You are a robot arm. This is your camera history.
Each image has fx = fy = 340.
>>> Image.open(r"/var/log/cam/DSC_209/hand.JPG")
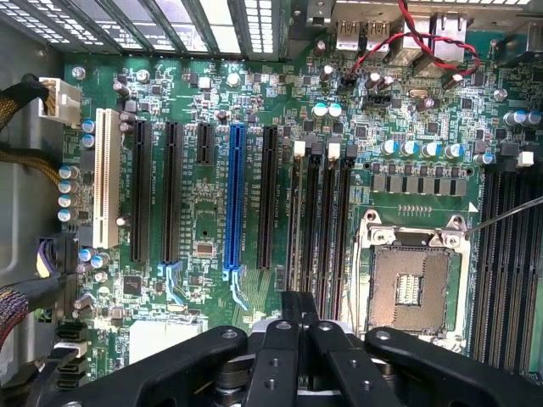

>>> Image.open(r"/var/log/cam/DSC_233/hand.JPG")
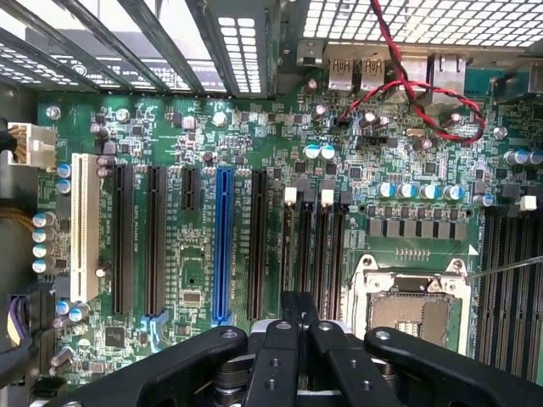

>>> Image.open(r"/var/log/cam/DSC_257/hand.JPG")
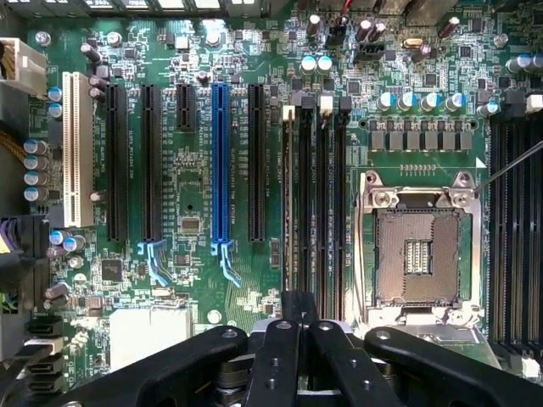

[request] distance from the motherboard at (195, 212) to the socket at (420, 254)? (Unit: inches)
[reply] 5.4in.
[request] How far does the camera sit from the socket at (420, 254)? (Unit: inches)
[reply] 7.8in.
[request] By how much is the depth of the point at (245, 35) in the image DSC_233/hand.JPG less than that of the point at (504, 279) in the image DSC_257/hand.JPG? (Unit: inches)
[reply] 3.2in.
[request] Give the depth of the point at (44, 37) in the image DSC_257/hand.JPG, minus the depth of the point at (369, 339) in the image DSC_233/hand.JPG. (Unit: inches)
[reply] 3.5in.
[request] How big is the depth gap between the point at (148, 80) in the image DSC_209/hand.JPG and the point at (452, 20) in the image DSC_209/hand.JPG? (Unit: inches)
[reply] 1.3in.
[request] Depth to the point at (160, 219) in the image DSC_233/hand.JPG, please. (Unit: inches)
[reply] 7.9in.
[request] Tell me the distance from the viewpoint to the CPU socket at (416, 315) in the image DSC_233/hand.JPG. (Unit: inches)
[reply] 8.1in.
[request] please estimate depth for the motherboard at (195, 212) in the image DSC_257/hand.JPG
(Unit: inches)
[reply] 7.8in.
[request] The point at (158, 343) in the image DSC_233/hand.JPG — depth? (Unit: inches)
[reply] 7.8in.
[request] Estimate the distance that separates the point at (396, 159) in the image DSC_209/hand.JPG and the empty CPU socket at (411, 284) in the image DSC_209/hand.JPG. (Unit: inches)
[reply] 3.2in.
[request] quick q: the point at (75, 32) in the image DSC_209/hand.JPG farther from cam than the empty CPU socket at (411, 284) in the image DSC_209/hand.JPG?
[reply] No.
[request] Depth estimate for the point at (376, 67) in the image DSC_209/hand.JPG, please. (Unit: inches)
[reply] 8.3in.
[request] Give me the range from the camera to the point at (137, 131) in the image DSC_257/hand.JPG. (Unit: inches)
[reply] 7.8in.
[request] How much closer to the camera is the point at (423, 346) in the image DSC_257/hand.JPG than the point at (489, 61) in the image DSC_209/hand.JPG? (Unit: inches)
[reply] 4.5in.
